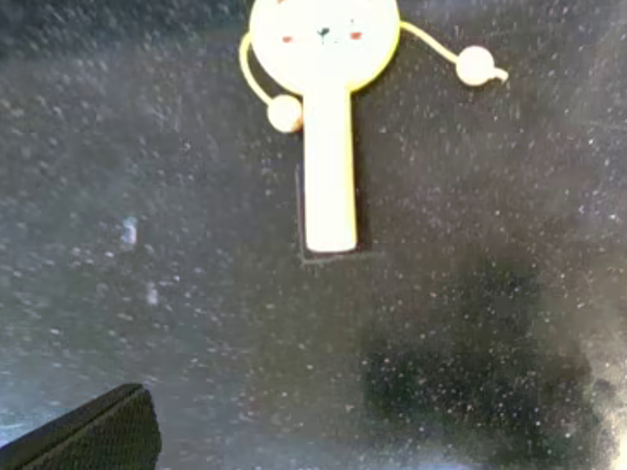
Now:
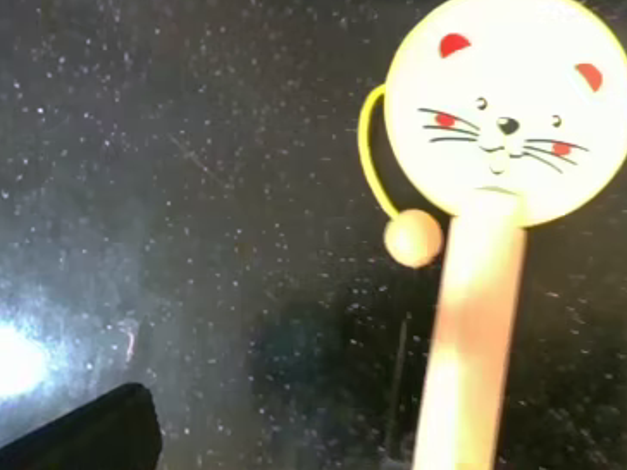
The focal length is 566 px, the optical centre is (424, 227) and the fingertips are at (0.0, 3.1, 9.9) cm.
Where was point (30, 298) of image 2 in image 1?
[67, 222]
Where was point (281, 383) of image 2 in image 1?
[229, 231]
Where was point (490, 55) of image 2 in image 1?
out of view
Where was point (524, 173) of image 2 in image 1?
[338, 55]
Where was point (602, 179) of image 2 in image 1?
[390, 47]
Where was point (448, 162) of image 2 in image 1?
[290, 58]
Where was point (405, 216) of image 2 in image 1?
[276, 100]
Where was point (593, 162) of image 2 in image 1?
[379, 38]
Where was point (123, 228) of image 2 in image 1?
[117, 163]
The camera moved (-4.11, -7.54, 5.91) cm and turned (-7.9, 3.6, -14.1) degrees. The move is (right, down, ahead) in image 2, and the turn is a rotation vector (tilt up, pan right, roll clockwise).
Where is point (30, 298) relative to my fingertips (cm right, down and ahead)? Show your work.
Match in image 1: (67, 222)
Lens distortion: small
Without the rotation = (67, 222) rotated by (7.9, -3.6, 14.1) degrees = (30, 44)
Disparity in y = 44 − 298 = -254 px
Pixels from centre = 44 − 227 = -183 px
Depth = (focal length × move down − pixels from centre × move ahead) / disparity = (566 × (-7.54) − (-183) × 5.91) / (-254) = (-4267.64 − (-1081.53)) / (-254) = -3186.11 / (-254) = 12.5 cm
Right of the camera = (x − centre x) × depth / focal length = (30 − 424) × 12.5 / 566 = -8.7 cm
Down from the camera = (y − centre y) × depth / focal length = (298 − 227) × 12.5 / 566 = 1.6 cm
Offset = (right, down, depth) − fingertips = (-8.7, 1.6, 12.5) − (0.0, 3.1, 9.9) = (-8.7, -1.5, 2.6) cm
Between the fingers? no
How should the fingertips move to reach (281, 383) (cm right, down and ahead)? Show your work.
Match in image 1: (229, 231)
Lens distortion: small
Without the rotation = (229, 231) rotated by (7.9, -3.6, 14.1) degrees = (200, 98)
Disparity in y = 98 − 383 = -285 px
Pixels from centre = 98 − 227 = -129 px
Depth = (focal length × move down − pixels from centre × move ahead) / disparity = (566 × (-7.54) − (-129) × 5.91) / (-285) = (-4267.64 − (-762.39)) / (-285) = -3505.25 / (-285) = 12.3 cm
Right of the camera = (x − centre x) × depth / focal length = (281 − 424) × 12.3 / 566 = -3.1 cm
Down from the camera = (y − centre y) × depth / focal length = (383 − 227) × 12.3 / 566 = 3.4 cm
Offset = (right, down, depth) − fingertips = (-3.1, 3.4, 12.3) − (0.0, 3.1, 9.9) = (-3.1, 0.3, 2.4) cm
Between the fingers? no
